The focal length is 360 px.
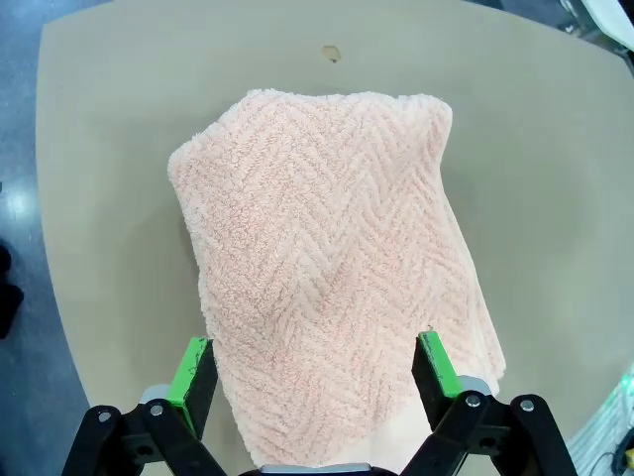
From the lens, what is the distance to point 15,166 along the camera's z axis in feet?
2.815

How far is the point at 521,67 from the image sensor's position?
38.5 centimetres

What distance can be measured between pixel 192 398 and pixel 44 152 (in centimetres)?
22.2

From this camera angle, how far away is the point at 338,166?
7.99 inches

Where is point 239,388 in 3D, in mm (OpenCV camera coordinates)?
(-43, 80, 186)

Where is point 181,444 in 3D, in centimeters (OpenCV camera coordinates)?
(-3.7, 5.5, 8.3)

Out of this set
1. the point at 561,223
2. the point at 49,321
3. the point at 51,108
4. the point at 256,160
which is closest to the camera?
the point at 256,160

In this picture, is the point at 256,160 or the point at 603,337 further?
the point at 603,337

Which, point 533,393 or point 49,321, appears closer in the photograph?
point 533,393

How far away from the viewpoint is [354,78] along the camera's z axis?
0.295 m

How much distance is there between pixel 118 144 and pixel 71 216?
6.2 centimetres

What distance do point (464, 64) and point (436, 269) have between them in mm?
261

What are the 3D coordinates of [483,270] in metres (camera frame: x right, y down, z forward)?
(0.157, 0.025, 0.314)

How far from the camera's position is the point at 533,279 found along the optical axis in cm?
33.7

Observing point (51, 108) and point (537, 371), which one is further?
point (537, 371)

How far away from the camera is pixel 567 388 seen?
343 millimetres

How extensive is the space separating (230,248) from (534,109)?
16.28 inches

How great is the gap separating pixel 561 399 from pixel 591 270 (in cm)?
17.4

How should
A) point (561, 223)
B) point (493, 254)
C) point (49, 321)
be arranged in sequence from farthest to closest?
1. point (49, 321)
2. point (561, 223)
3. point (493, 254)

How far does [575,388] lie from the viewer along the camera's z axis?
349 mm

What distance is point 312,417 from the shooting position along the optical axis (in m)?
0.193

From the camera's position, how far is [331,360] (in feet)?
0.662

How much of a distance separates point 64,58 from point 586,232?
609 mm
